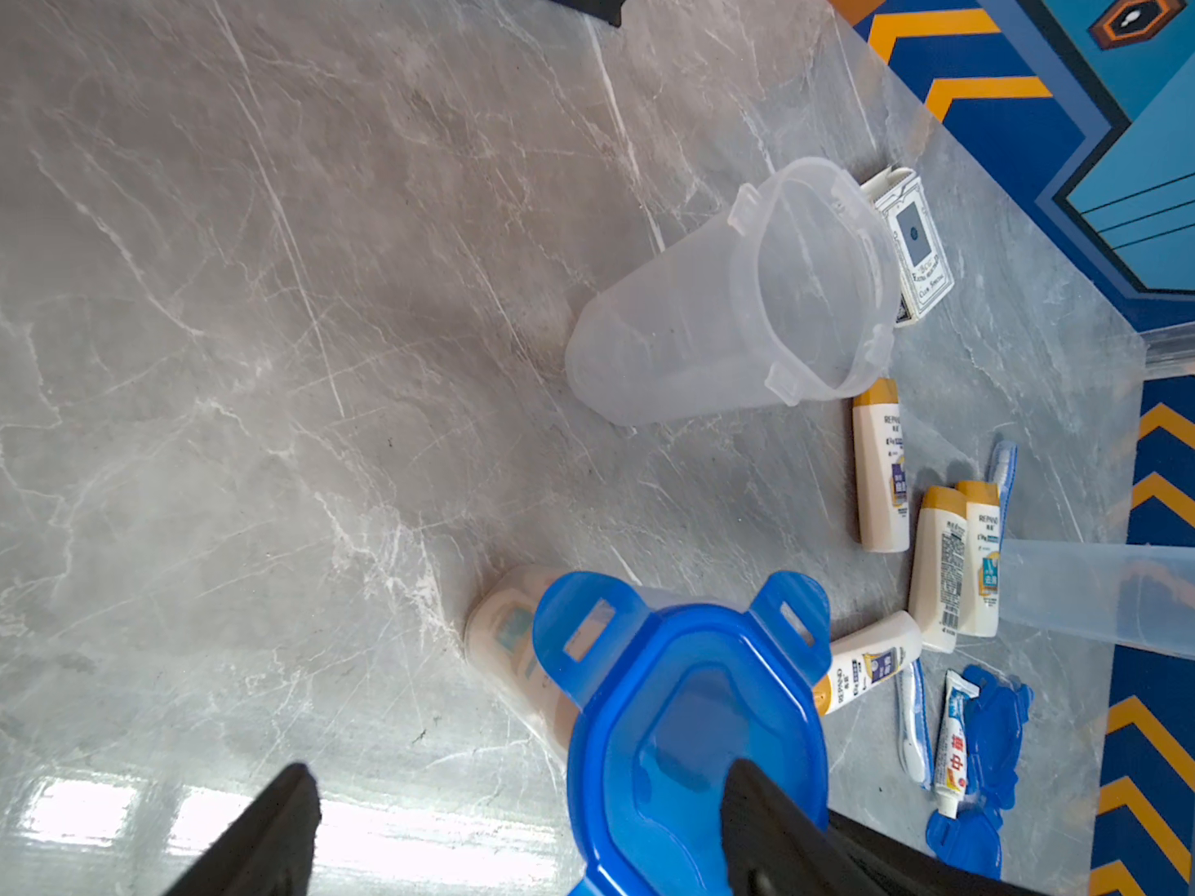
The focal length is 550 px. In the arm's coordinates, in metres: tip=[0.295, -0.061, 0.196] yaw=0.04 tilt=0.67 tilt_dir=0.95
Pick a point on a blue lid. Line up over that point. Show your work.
Blue lid: pixel (690, 681)
Going straight down, the gripper lands at: (353, 611)
Offset right in the image ≈ 0.071 m
Offset up in the image ≈ -0.002 m
Image right, in the arm's axes = (cos(yaw), sin(yaw)) = (cos(0.04), sin(0.04)) = (0.999, 0.040)
Image up, in the arm's axes = (-sin(yaw), cos(yaw)) = (-0.040, 0.999)
Move = offset right × image right + offset up × image up = 0.071 × (0.999, 0.040) + (-0.002) × (-0.040, 0.999) = (0.071, 0.001) m
Goal = tip + move = (0.295, -0.061) + (0.071, 0.001) = (0.366, -0.060) m
Length of the move = √(0.071² + 0.001²) = 0.071 m
Lined up to begin with (within 0.02 m)? 0.071 ≥ 0.02, so no
